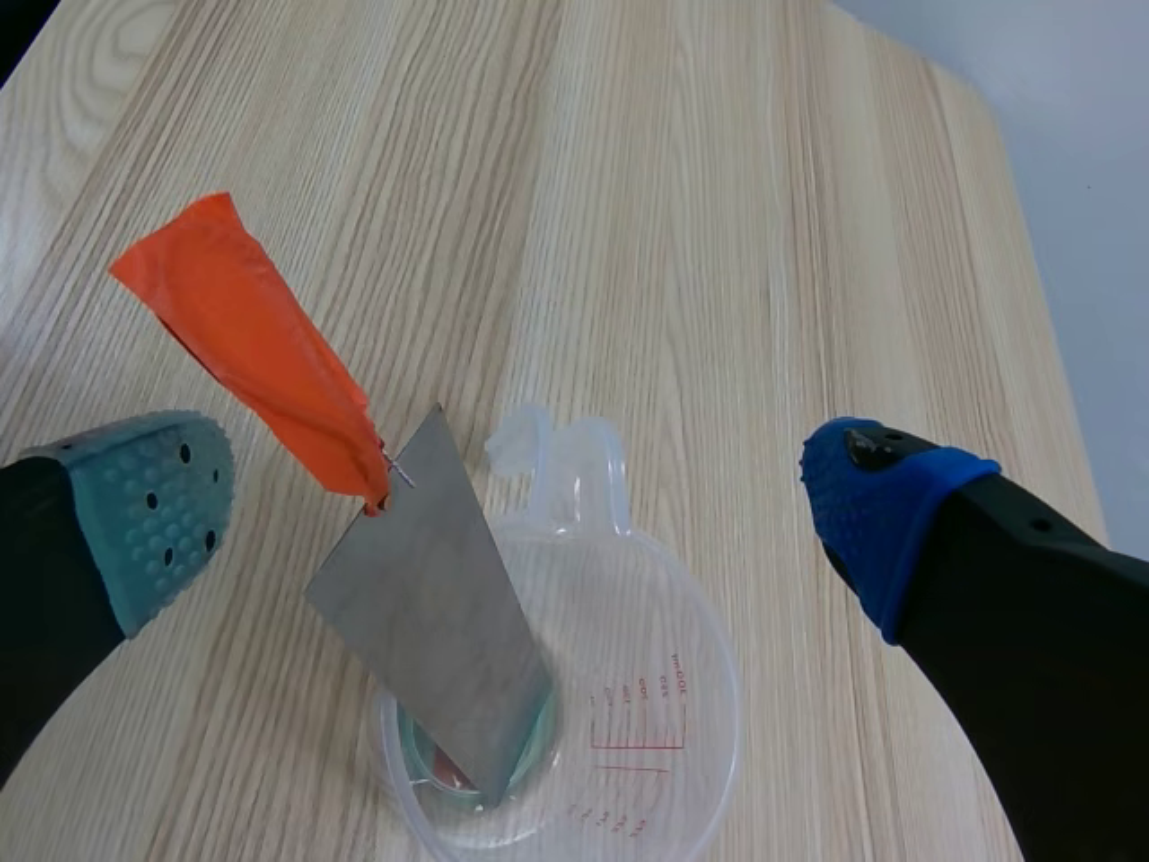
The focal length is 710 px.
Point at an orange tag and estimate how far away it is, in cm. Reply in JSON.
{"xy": [201, 270], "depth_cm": 9.0}
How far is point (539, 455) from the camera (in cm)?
28.0
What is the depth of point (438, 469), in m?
0.145
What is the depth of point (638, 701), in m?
0.213
